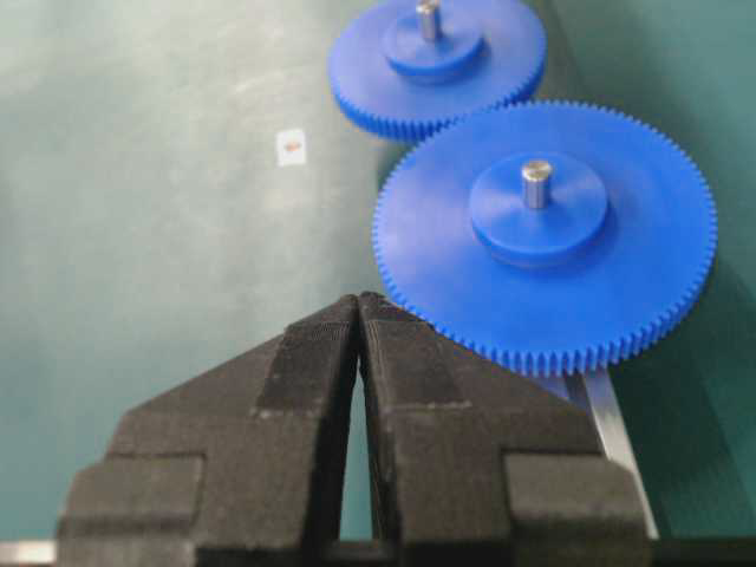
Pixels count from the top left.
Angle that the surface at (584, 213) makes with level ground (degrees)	1
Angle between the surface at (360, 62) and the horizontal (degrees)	5
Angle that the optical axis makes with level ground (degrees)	52
